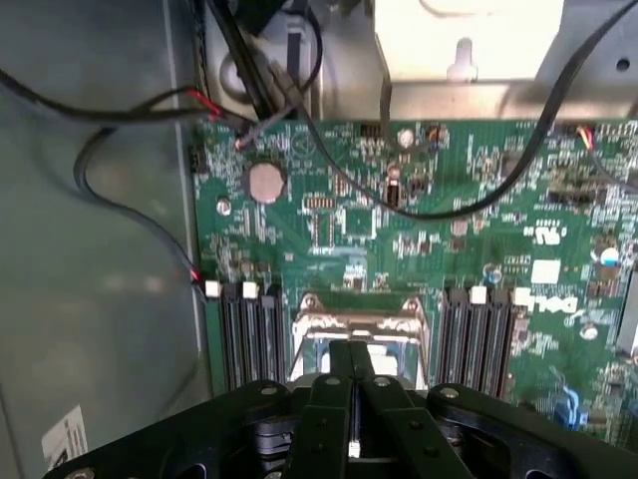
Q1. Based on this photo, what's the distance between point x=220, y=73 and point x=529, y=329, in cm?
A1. 21.9 centimetres

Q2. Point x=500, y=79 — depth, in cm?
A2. 10.9 centimetres

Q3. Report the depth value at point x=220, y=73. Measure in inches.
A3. 8.3 inches

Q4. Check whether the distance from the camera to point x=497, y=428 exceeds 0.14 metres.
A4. no

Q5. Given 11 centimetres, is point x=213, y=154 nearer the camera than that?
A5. no

